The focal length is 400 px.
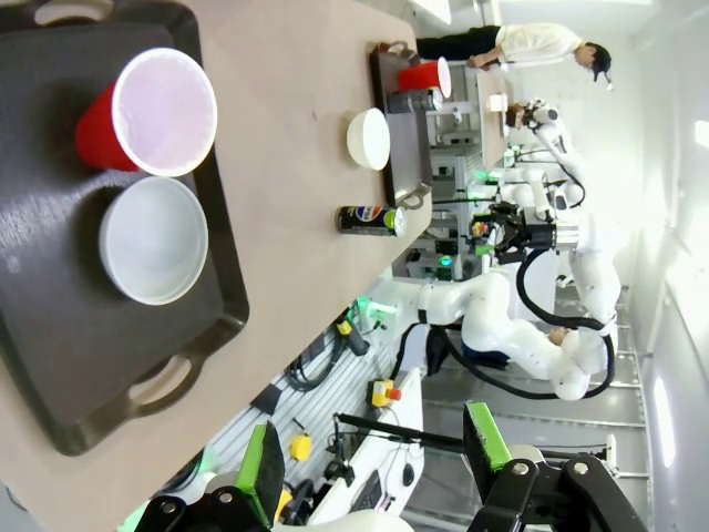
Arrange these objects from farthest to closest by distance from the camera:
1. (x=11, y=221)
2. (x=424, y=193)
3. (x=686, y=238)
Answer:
(x=686, y=238)
(x=424, y=193)
(x=11, y=221)

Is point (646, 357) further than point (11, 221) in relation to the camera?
Yes

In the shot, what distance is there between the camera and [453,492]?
115.41 inches

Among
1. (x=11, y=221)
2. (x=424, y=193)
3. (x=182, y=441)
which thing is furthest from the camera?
(x=424, y=193)

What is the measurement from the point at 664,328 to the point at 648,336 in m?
0.455

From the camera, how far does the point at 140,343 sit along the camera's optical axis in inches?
15.19

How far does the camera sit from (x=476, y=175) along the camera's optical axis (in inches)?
109.18

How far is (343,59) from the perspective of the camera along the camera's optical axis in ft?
2.251

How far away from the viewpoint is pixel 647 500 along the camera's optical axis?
248.7 cm

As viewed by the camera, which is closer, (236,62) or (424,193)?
(236,62)

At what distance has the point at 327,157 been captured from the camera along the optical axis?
67.5 cm

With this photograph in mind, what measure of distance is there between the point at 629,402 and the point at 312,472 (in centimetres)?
405.9

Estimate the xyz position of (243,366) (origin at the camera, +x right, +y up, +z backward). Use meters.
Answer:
(-0.145, -0.129, -0.544)

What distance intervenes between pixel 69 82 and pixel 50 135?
0.174 ft

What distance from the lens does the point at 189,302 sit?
17.53 inches

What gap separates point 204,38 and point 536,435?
4.156 meters

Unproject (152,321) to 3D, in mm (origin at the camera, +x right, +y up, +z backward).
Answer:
(-210, -51, -401)

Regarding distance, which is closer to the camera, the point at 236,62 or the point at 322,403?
the point at 236,62

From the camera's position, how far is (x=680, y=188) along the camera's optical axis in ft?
9.719

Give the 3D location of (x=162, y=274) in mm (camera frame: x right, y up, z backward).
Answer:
(-182, 0, -371)

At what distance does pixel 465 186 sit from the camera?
2627 mm

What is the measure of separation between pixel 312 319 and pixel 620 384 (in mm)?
4443

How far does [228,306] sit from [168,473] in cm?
23.4
